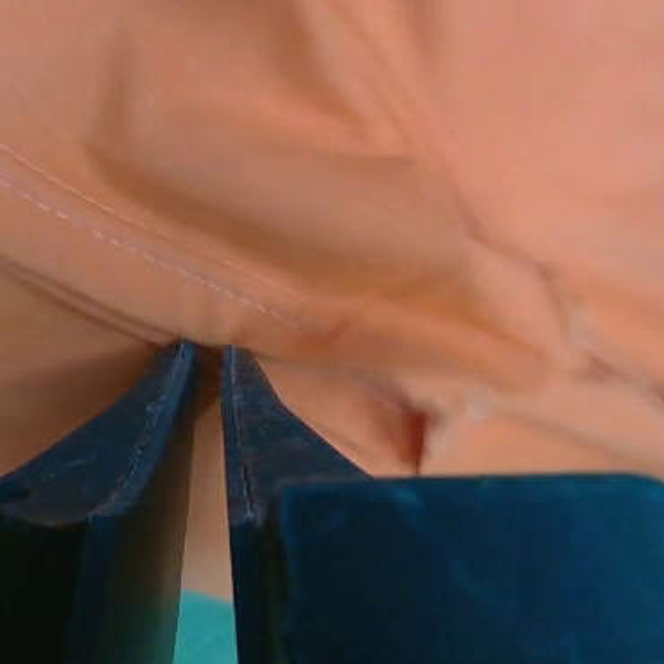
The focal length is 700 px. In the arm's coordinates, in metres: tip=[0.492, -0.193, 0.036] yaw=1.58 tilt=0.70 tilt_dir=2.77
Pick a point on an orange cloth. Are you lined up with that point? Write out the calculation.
Orange cloth: pixel (428, 124)
Going straight down, the gripper lands at: (207, 359)
Error right in the image ≈ 0.050 m
Error up in the image ≈ 0.048 m
Image right, in the arm's axes = (cos(yaw), sin(yaw)) = (cos(1.58), sin(1.58)) = (-0.009, 1.000)
Image up, in the arm's axes = (-sin(yaw), cos(yaw)) = (-1.000, -0.009)
Move = error right × image right + error up × image up = 0.050 × (-0.009, 1.000) + 0.048 × (-1.000, -0.009) = (-0.048, 0.050) m
New position = tip + move = (0.492, -0.193) + (-0.048, 0.050) = (0.444, -0.143) m
Length of the move = √((-0.048)² + 0.050²) = 0.069 m
Lined up (within 0.02 m)? 0.069 ≥ 0.02, so no
